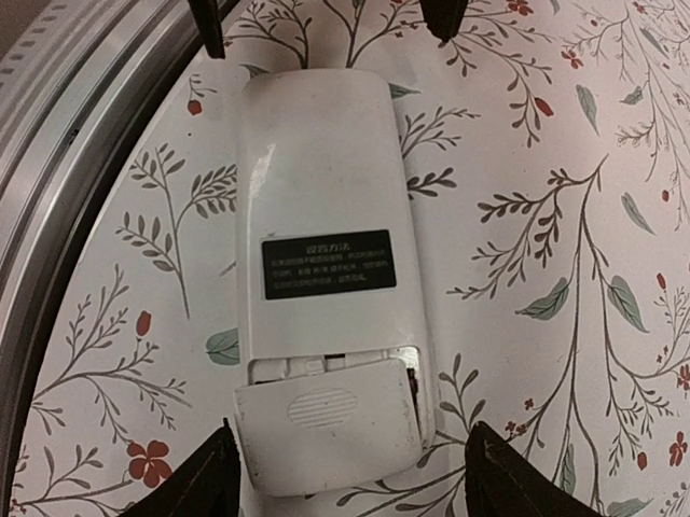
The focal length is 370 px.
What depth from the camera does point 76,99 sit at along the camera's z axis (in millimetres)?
134

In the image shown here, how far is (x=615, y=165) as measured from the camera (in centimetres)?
14.3

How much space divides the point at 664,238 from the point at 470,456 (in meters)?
0.147

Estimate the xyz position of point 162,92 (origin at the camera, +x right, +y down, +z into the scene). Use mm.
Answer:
(-84, -74, 141)

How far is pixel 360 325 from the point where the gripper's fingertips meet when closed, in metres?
0.034

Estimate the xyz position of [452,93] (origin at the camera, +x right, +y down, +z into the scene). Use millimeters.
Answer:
(45, -70, 144)

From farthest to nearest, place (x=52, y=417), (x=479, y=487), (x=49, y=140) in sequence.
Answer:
(x=49, y=140) > (x=52, y=417) > (x=479, y=487)

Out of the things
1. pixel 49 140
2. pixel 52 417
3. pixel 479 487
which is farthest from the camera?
pixel 49 140

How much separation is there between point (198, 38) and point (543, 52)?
17.9 centimetres

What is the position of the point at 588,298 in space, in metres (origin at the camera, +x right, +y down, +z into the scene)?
(0.096, 0.017, 0.124)

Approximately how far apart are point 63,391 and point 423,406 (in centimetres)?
12.8

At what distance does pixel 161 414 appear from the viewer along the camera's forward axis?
10.5 cm

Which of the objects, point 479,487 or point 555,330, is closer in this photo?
point 479,487

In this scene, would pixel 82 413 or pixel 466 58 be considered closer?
pixel 82 413

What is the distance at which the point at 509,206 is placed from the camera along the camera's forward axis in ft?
0.432

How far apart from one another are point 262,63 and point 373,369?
0.131m

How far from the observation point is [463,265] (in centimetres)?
12.4

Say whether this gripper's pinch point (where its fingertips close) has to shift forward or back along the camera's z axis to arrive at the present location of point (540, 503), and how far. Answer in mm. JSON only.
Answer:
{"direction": "back", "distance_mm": 41}

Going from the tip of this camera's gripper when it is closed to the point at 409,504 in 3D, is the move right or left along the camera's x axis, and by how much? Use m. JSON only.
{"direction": "right", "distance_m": 0.019}

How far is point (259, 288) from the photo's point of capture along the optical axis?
0.100 meters

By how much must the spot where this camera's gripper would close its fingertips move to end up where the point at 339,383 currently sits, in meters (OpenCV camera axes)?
(-0.003, -0.018, 0.001)

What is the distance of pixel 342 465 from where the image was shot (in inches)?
3.48

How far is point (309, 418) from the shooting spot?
0.300ft

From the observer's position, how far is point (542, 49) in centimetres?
15.9

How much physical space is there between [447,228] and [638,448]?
0.131 m

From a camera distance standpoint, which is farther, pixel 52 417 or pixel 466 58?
pixel 466 58

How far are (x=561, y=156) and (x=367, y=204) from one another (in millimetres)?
99
